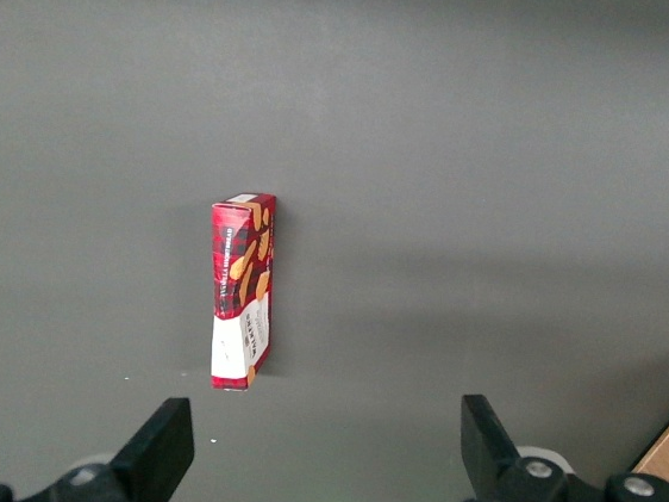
Given the spot at 416,25 and the spot at 85,384, return the one closer to the camera. Use a full sentence. Answer: Depth-wise, of the spot at 416,25 and the spot at 85,384, the nearer is the spot at 416,25.
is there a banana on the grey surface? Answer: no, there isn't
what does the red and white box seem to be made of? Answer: thin cardboard
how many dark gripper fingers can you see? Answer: there are two dark gripper fingers.
is the red biscuit box near 243,289 further away than 30 centimetres from cam
Reply YES or NO. Answer: YES.
How much distance separates the camera from the spot at 47,385? Use a full sentence. Answer: Seen from the camera, the spot at 47,385 lies at a depth of 61.3 centimetres.
